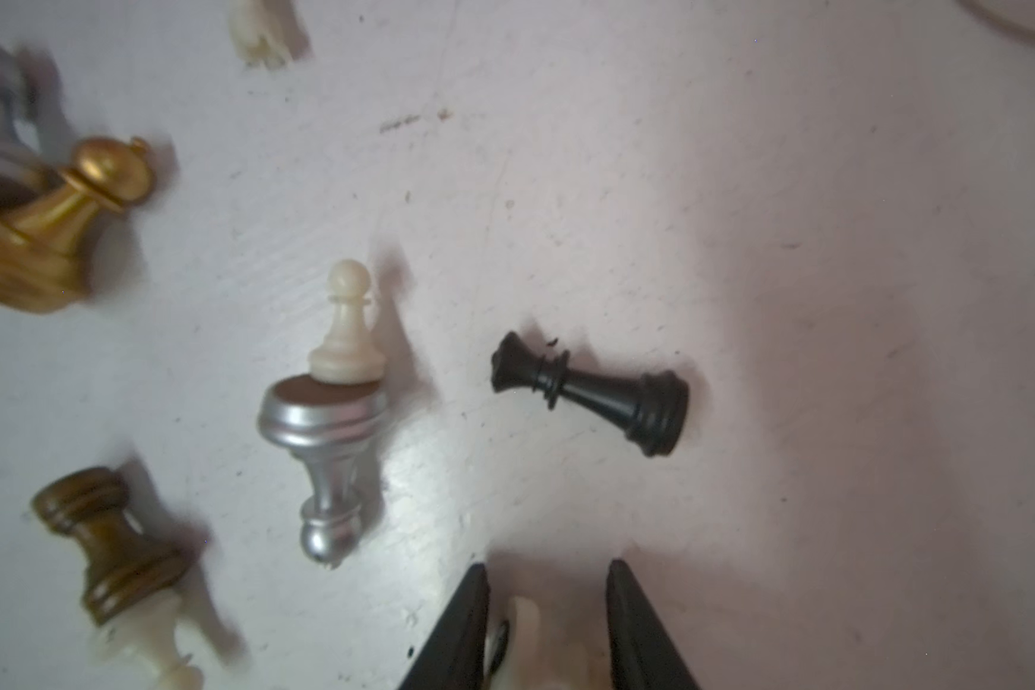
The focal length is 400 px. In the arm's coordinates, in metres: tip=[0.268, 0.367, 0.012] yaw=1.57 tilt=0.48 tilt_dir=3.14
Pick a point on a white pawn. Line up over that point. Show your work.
White pawn: at (346, 360)
Where the gripper would land: (553, 572)
Gap right in the image ~ -0.045 m
Gap up in the image ~ 0.050 m
Image right, in the arm's axes = (cos(yaw), sin(yaw)) = (cos(1.57), sin(1.57)) = (0.001, 1.000)
Image up, in the arm's axes = (-sin(yaw), cos(yaw)) = (-1.000, 0.001)
Move = gap right * image right + gap up * image up = -0.045 * (0.001, 1.000) + 0.050 * (-1.000, 0.001) = (-0.050, -0.045) m
Target = tip + move = (0.268, 0.367) + (-0.050, -0.045) = (0.218, 0.322) m
Distance to move = sqrt((-0.050)**2 + (-0.045)**2) = 0.067 m
Lined up before moving (within 0.02 m)? 0.067 >= 0.02, so no
